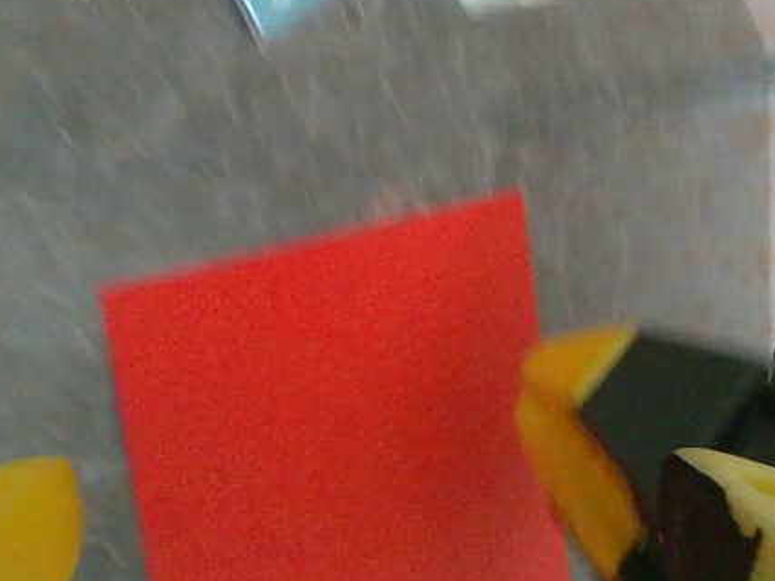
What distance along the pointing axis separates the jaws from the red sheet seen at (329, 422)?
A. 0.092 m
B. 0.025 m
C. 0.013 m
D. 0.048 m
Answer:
A
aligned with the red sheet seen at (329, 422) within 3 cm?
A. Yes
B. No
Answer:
B
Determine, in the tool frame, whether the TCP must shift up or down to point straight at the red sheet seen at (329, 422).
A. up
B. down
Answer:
B
